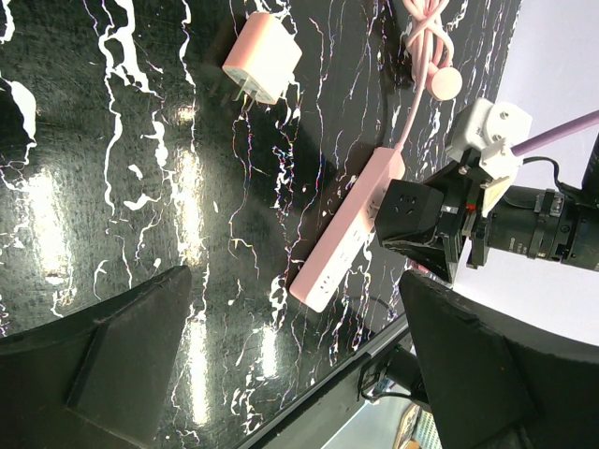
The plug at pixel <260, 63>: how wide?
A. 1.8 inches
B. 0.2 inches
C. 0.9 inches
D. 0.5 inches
A. 1.8 inches
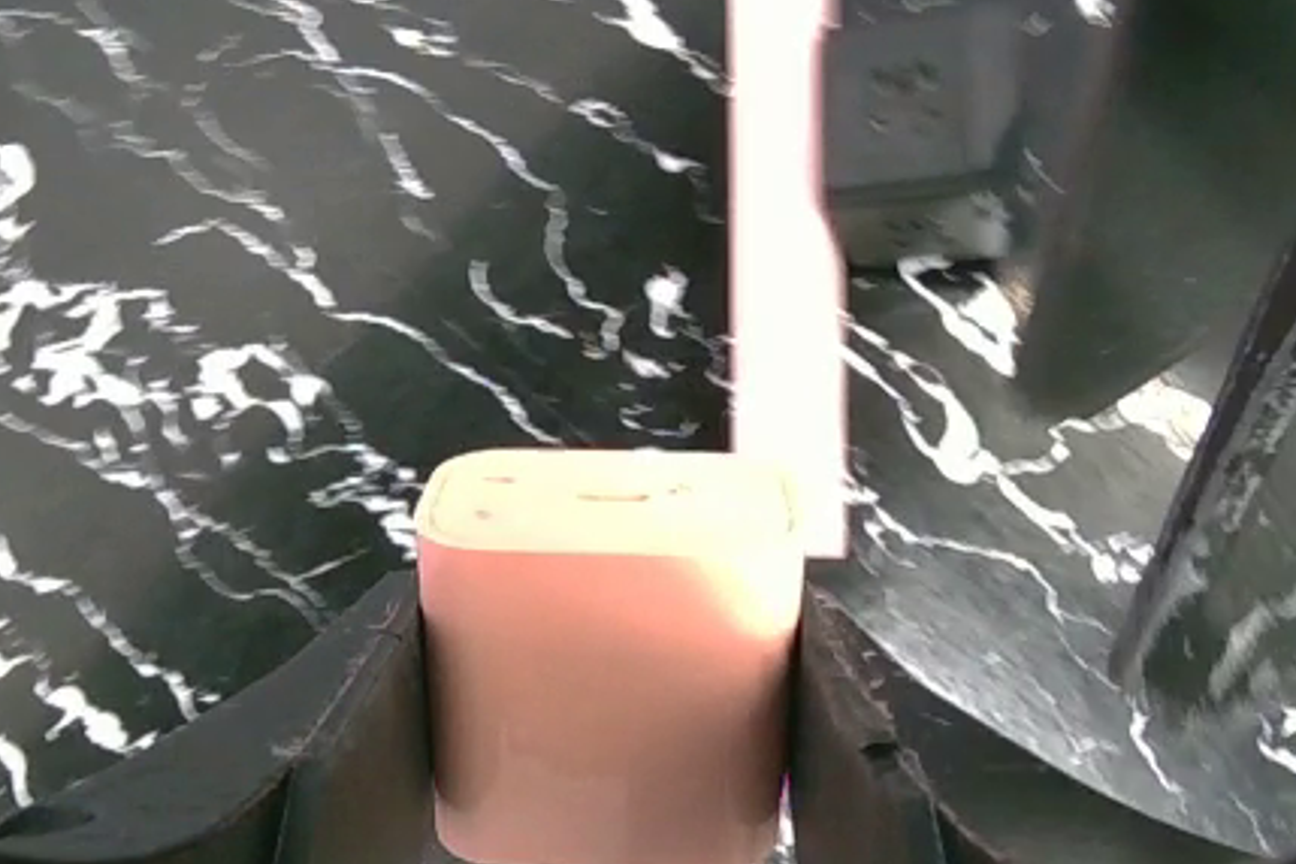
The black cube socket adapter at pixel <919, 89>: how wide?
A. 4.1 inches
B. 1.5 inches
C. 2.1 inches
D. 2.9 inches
C. 2.1 inches
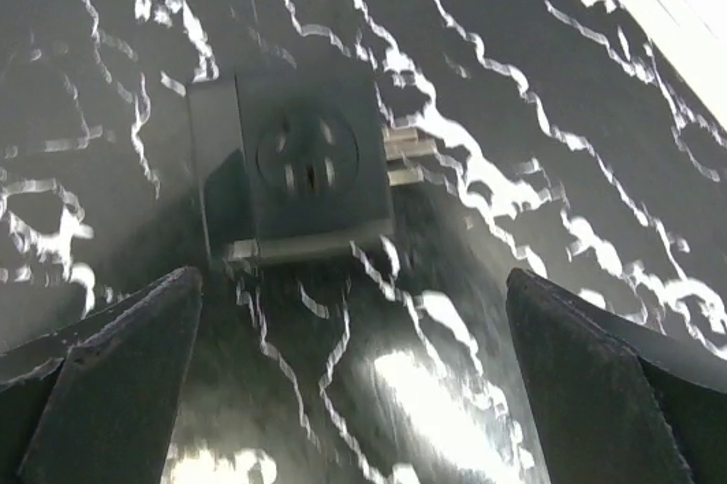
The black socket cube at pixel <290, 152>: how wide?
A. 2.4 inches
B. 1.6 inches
A. 2.4 inches
